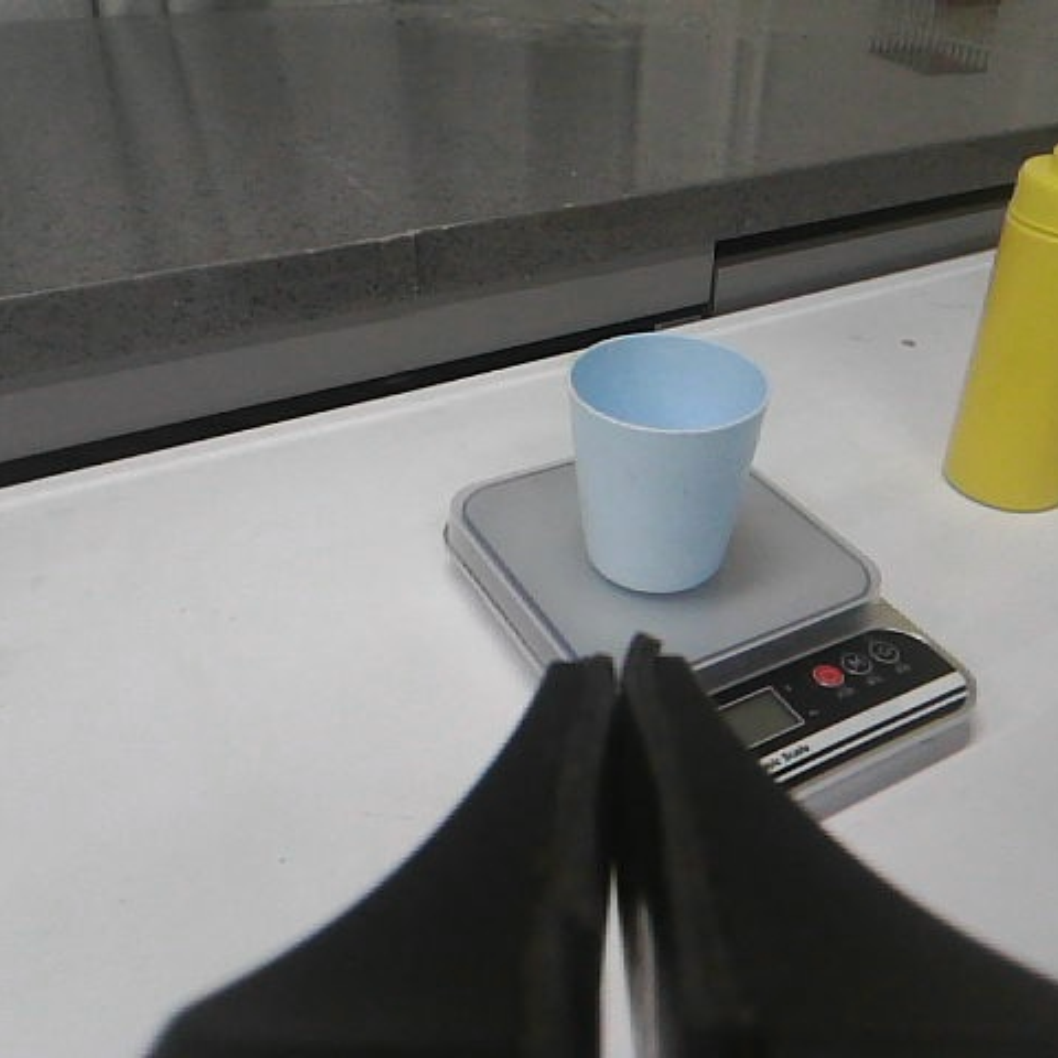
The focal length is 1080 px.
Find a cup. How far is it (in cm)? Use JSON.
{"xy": [664, 459], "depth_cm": 37.8}
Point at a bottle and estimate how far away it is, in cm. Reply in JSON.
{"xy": [1050, 322], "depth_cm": 49.7}
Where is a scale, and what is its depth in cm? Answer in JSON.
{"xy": [812, 594], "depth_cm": 43.5}
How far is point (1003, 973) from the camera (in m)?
0.063
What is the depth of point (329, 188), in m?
0.638
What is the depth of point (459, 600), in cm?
47.7
